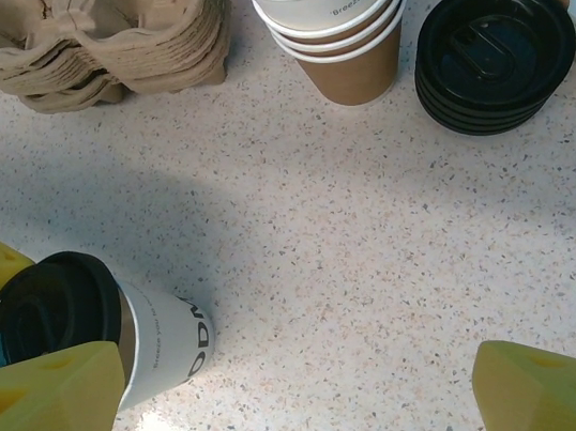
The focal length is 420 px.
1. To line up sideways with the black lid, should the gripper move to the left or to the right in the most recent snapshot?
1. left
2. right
1.
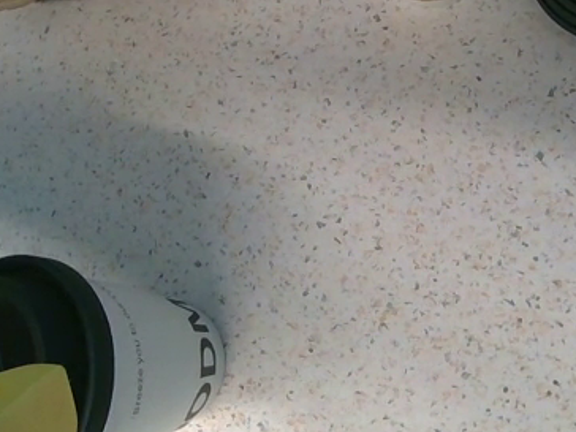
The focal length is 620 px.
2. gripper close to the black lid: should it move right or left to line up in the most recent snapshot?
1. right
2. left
2.
